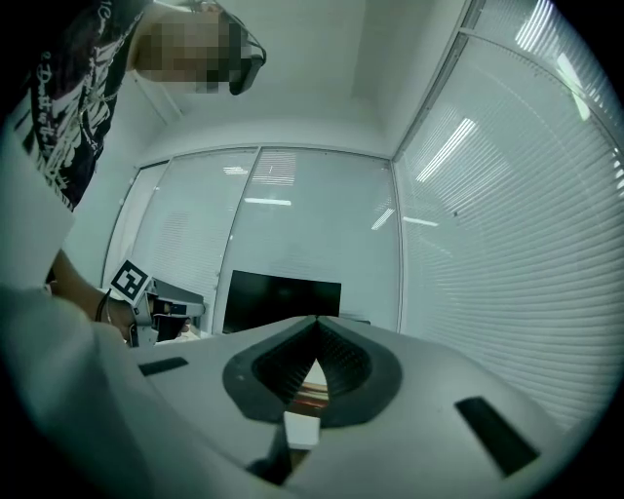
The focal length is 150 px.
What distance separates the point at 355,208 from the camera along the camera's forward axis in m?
1.08

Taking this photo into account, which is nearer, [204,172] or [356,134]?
[204,172]

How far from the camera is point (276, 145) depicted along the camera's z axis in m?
1.24

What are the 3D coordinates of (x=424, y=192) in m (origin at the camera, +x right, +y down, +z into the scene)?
(0.701, -0.339, 0.777)

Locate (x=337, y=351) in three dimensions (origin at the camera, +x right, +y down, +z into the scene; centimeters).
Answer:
(1.4, 6.3, 7.7)

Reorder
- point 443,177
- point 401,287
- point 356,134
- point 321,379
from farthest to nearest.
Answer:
point 356,134 → point 401,287 → point 443,177 → point 321,379

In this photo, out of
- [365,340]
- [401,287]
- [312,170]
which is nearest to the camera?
[365,340]

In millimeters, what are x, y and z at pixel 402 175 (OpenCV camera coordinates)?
(739, -589, 1062)

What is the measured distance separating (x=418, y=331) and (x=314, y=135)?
6.062 ft

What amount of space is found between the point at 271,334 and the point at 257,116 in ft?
7.44

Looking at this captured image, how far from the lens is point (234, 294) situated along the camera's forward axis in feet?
2.44

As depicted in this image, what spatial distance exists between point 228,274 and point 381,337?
1.08 meters

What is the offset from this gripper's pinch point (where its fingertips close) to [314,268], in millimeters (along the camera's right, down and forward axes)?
(8, 97, 854)

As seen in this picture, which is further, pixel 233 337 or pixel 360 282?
pixel 360 282

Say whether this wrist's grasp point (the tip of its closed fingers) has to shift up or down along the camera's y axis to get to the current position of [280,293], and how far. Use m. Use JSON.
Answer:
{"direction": "down", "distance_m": 0.201}

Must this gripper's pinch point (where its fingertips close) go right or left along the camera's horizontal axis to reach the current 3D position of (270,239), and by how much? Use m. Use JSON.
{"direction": "left", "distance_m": 0.300}

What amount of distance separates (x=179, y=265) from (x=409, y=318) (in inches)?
68.35

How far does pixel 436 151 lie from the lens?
0.64 m

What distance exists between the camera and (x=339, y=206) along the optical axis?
108.8 cm

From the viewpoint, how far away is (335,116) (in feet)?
4.66

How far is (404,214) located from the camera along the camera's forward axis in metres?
1.02

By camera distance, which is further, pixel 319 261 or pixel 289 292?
pixel 319 261

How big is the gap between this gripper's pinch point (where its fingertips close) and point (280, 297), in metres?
0.69

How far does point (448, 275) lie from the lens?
21.63 inches

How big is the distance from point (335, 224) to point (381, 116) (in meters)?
1.71

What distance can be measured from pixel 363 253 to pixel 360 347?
982mm

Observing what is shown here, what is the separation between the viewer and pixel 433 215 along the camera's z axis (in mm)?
697
